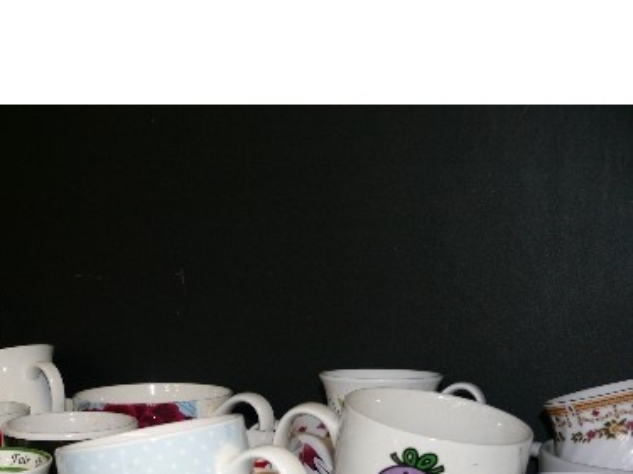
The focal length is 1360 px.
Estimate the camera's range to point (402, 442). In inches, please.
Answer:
25.5 inches
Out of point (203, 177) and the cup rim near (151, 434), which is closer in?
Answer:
the cup rim near (151, 434)
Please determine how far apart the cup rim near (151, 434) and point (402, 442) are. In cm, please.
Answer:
12.5 centimeters
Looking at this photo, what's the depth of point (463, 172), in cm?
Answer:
78.9 centimeters
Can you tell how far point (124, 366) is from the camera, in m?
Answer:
0.932 meters
